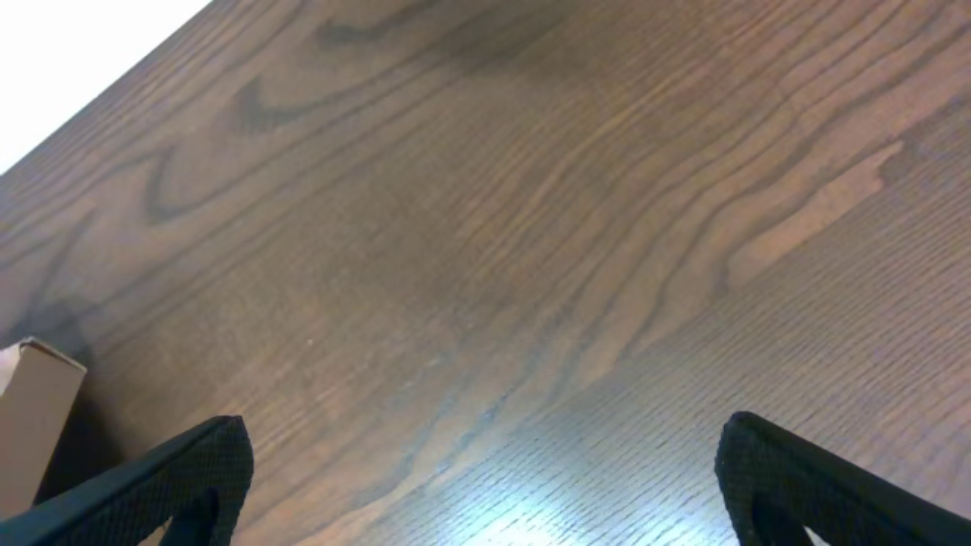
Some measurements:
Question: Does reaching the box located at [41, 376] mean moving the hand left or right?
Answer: Looks like left.

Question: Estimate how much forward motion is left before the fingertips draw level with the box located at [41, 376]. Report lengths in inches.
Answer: Around 6.9in forward.

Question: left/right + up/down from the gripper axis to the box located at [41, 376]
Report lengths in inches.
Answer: Move 10.8in left and 4.5in down.

